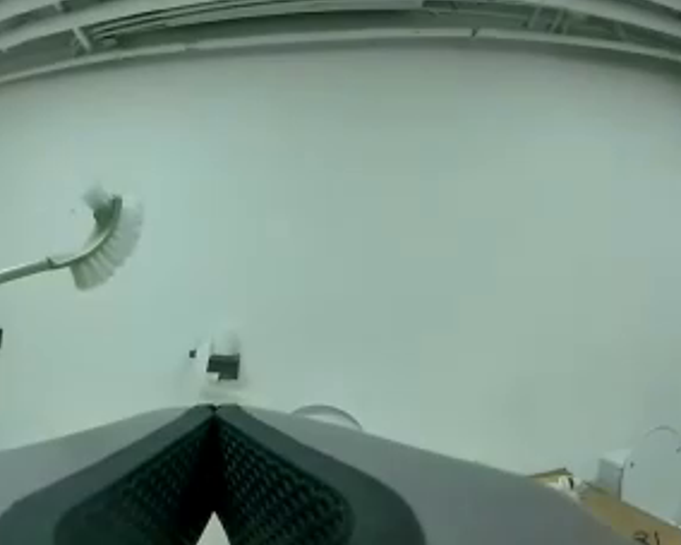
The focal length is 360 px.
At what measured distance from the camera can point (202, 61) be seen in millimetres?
1443

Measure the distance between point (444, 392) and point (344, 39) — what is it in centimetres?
155.3

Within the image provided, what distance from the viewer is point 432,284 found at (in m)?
1.403

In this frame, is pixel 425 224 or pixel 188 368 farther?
pixel 425 224

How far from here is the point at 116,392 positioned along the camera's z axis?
1.196m

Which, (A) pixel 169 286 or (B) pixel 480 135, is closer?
(A) pixel 169 286

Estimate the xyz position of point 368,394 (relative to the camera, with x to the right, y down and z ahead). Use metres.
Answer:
(0.107, 0.430, 1.315)

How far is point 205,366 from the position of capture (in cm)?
116.9

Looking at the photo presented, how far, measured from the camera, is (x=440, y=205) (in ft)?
4.779

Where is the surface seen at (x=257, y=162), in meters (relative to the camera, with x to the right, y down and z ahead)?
(-0.320, -0.444, 1.397)

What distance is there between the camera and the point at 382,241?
140.7cm

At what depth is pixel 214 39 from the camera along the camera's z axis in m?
1.360

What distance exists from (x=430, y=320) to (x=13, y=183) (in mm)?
1955

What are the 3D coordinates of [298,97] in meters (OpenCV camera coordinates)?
(-0.152, -0.751, 1.464)

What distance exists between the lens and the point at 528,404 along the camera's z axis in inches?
54.02

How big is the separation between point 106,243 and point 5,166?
1764 millimetres

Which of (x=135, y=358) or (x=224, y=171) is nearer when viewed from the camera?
(x=135, y=358)

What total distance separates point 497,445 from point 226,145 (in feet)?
5.127

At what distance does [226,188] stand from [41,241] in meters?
0.878

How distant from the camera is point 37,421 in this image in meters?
1.120

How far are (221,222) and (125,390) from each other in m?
0.757
